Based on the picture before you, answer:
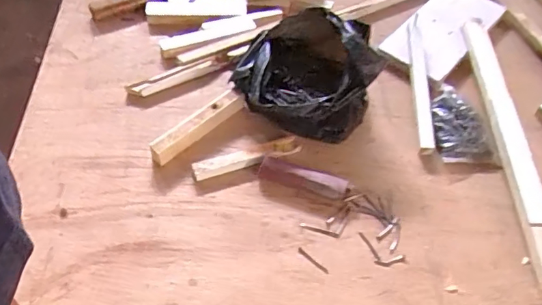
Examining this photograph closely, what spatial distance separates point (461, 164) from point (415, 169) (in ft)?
0.18

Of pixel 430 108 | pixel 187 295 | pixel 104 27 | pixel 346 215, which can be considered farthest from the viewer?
pixel 104 27

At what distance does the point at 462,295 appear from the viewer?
20.23 inches

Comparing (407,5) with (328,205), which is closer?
(328,205)

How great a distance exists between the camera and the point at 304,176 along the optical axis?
0.57 m

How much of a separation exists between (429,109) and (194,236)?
332mm

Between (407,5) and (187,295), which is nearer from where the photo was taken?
(187,295)

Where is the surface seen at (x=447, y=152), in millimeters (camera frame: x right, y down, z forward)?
(214, 0, 603)

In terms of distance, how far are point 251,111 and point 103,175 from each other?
0.19 meters

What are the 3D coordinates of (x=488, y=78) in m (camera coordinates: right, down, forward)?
(0.291, -0.098, 0.665)

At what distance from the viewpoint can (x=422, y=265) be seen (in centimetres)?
53.4

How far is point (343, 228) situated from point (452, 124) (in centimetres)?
19.6

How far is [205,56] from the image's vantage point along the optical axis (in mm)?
677

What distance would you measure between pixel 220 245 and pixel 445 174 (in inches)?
11.02

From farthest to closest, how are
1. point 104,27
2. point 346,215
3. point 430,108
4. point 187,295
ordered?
1. point 104,27
2. point 430,108
3. point 346,215
4. point 187,295

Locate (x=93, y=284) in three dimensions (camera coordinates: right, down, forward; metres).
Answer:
(-0.182, 0.134, 0.508)

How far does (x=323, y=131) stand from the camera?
0.61 m

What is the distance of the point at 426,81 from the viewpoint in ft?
2.09

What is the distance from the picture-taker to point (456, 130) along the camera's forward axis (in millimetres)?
610

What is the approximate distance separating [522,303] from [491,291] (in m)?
0.03

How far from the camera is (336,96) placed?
587mm

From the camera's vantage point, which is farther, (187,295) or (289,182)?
(289,182)

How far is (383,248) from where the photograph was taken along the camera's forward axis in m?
0.54
